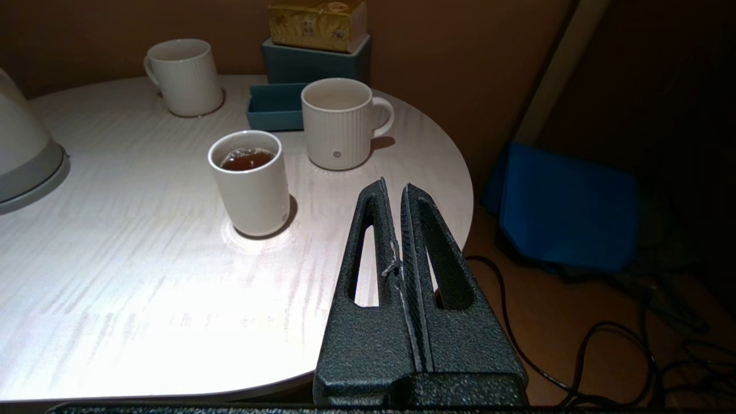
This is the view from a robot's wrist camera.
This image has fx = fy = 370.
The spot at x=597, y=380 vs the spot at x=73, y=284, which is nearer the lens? spot at x=73, y=284
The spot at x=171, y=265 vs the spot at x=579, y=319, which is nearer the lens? spot at x=171, y=265
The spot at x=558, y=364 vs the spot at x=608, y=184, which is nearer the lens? spot at x=558, y=364
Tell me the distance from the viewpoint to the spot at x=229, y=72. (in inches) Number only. 29.6
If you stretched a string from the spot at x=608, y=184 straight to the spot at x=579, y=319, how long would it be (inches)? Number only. 11.8
